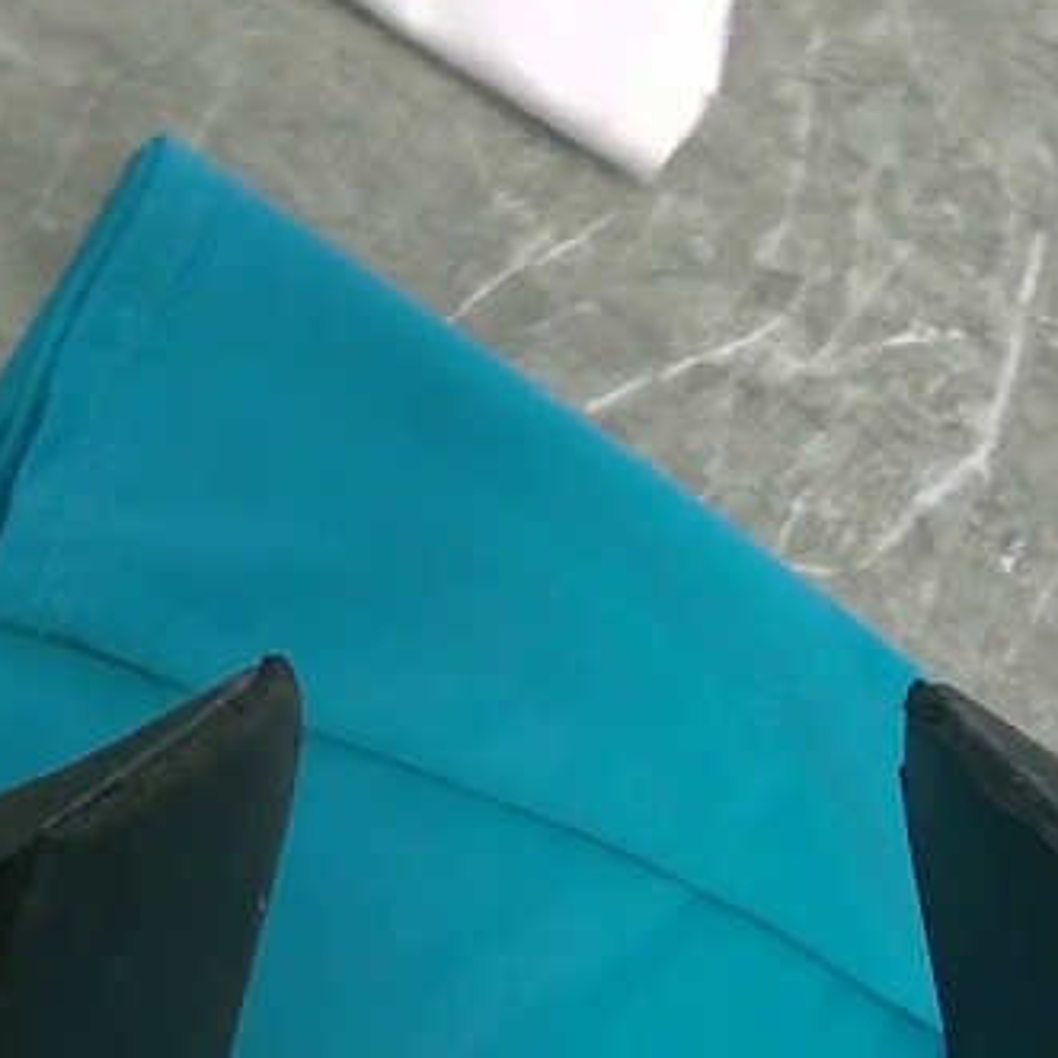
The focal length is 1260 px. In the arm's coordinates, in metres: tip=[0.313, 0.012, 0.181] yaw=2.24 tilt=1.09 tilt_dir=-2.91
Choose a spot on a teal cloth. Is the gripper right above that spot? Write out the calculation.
Teal cloth: at (592, 1043)
Spot straight below the gripper: (167, 660)
Gap right in the image: about 0.124 m
Gap up in the image: about -0.111 m
Image right, in the arm's axes = (cos(yaw), sin(yaw)) = (cos(2.24), sin(2.24)) = (-0.620, 0.784)
Image up, in the arm's axes = (-sin(yaw), cos(yaw)) = (-0.784, -0.620)
Move = gap right * image right + gap up * image up = 0.124 * (-0.620, 0.784) + (-0.111) * (-0.784, -0.620) = (0.010, 0.166) m
Goal = tip + move = (0.313, 0.012) + (0.010, 0.166) = (0.323, 0.178) m
Distance to move = sqrt(0.010^2 + 0.166^2) = 0.166 m
Lined up (within 0.02 m)? 0.166 >= 0.02, so no
